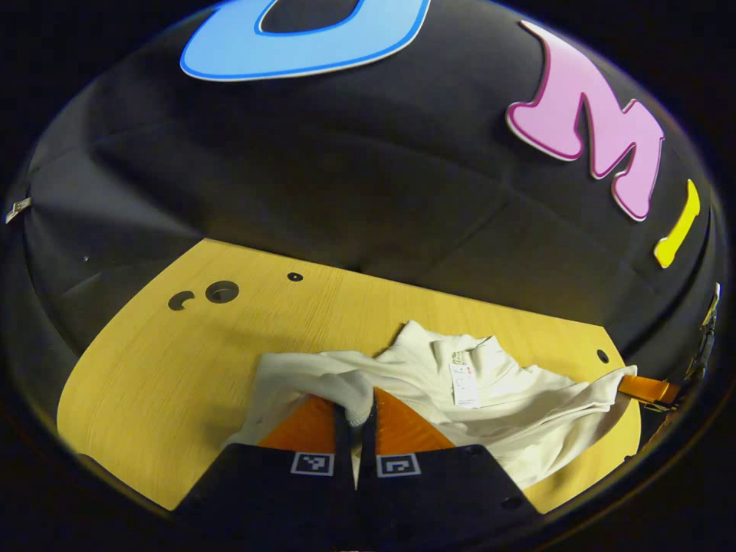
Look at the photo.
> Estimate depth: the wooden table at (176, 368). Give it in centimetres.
approximately 21 cm
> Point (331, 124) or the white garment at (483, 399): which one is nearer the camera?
point (331, 124)
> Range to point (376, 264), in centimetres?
approximately 42 cm
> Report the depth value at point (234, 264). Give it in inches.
approximately 16 in
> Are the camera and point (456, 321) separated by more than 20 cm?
yes
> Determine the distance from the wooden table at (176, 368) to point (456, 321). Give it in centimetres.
approximately 43 cm
